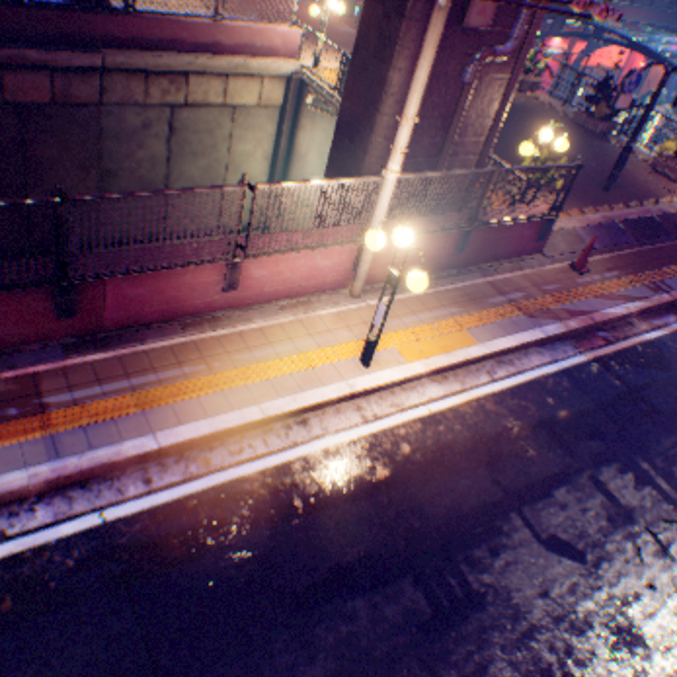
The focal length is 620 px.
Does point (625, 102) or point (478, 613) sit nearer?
point (478, 613)

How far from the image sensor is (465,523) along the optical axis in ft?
25.7

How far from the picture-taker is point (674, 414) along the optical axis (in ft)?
34.3

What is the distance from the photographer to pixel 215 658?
6.04 meters

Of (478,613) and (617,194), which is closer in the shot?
(478,613)

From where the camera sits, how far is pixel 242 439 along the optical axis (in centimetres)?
801

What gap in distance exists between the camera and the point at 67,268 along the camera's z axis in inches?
299

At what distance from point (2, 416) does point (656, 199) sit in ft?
54.5

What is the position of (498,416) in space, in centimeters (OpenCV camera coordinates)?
(240, 115, 944)

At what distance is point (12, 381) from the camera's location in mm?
7641

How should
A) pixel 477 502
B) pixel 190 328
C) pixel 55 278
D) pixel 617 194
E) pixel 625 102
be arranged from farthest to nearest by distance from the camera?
pixel 617 194
pixel 625 102
pixel 190 328
pixel 477 502
pixel 55 278

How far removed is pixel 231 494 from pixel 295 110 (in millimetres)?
15488

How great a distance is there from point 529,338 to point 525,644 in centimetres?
531

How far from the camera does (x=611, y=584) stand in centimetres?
765

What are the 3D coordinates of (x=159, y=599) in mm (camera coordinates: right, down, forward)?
(-1765, 2551, 6314)

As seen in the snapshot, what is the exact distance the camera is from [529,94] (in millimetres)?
22510

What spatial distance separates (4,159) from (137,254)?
1093 cm

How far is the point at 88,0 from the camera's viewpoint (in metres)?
15.9

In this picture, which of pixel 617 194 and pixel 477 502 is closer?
pixel 477 502

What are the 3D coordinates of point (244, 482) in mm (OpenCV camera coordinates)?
(-1115, 1697, 7555)

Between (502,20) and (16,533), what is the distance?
34.3ft

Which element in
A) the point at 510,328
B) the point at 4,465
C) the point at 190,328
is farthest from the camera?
the point at 510,328

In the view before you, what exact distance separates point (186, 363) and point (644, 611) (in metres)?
6.40
